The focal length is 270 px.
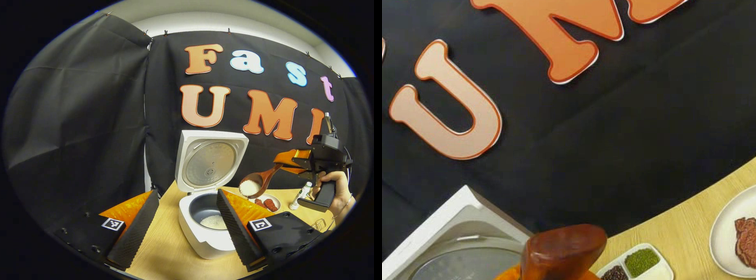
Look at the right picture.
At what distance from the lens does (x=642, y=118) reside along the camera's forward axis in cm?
55.4

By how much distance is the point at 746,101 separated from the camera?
1.634ft

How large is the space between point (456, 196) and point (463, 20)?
456mm

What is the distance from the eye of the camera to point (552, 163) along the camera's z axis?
2.101ft

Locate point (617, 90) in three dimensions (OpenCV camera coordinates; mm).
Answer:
(101, -117, 530)

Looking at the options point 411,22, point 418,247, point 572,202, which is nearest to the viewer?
point 418,247

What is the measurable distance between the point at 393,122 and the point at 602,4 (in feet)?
2.192

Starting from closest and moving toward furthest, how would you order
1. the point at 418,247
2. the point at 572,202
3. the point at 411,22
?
the point at 418,247 < the point at 411,22 < the point at 572,202

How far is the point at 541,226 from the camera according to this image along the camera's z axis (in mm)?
773

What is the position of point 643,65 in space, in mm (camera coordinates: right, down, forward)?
(153, -171, 497)

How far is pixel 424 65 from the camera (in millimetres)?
540

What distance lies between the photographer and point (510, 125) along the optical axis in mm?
602

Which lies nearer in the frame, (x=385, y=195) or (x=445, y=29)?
(x=445, y=29)

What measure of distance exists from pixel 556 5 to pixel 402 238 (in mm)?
854

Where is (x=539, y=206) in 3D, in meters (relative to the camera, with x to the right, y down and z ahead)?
(-0.081, 0.217, 0.725)

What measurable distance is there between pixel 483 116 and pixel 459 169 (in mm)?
211

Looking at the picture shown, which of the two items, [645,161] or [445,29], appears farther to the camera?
[645,161]

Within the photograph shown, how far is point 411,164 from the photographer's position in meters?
0.708

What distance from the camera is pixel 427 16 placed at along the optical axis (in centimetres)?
48.1

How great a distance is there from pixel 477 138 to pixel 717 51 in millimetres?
602

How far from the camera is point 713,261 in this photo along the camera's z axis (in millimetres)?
367

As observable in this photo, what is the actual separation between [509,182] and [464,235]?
1.559ft

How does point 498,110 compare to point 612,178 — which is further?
point 612,178
